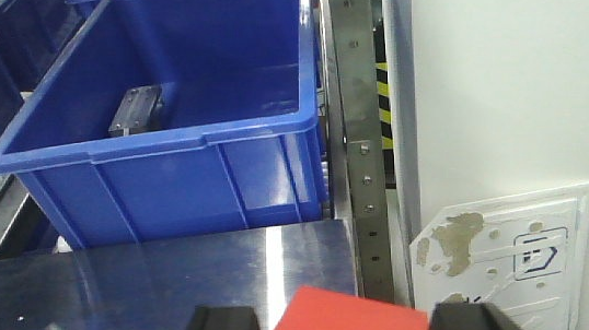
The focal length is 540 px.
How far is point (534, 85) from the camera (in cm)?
83.0
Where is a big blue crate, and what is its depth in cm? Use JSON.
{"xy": [226, 43], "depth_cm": 99.2}
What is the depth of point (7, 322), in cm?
57.2
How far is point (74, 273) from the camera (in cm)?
62.9
